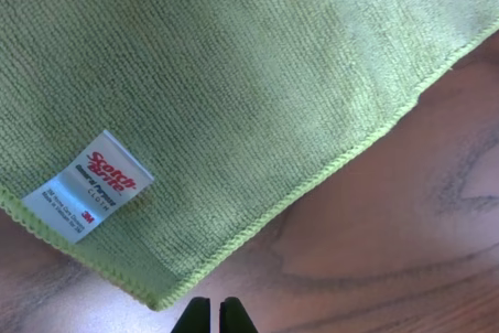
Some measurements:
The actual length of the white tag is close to 0.031 metres.
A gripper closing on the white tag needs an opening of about 0.019 metres.
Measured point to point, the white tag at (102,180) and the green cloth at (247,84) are 0.059 metres apart.
